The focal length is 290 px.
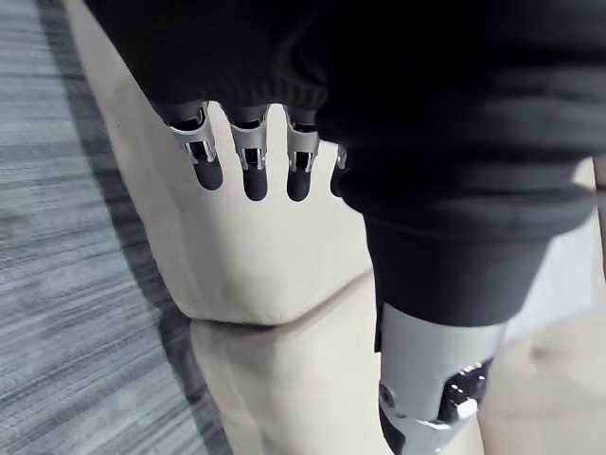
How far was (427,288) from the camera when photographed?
2.44 inches

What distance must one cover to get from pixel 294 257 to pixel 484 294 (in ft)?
1.018

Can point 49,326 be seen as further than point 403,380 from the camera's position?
Yes

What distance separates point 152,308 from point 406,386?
2.050 feet

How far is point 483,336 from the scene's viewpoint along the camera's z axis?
0.065 m

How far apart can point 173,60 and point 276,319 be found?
1.131 feet

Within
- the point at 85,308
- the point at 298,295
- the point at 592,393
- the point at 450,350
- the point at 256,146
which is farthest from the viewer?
the point at 592,393

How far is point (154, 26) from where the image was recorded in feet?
0.204

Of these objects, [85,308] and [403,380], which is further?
[85,308]

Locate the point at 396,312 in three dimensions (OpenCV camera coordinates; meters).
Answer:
(0.021, 0.019, 0.071)

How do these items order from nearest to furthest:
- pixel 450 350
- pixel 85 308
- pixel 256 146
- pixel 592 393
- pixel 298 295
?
1. pixel 450 350
2. pixel 256 146
3. pixel 298 295
4. pixel 85 308
5. pixel 592 393

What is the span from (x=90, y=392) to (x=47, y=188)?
0.364m

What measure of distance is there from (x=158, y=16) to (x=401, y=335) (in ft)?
0.295

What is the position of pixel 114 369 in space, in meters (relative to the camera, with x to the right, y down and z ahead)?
(-0.364, 0.246, 0.531)

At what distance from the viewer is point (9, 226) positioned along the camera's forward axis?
0.454 m

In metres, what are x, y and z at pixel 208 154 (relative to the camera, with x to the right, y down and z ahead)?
(-0.052, -0.042, 0.147)

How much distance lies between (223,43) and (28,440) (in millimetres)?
679

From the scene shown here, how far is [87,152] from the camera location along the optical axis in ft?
1.723

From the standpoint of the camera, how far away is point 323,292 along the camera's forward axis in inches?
15.06

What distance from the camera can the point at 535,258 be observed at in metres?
0.059

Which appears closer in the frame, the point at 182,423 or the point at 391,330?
the point at 391,330

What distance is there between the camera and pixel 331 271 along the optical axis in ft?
1.288

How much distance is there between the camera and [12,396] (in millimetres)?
436
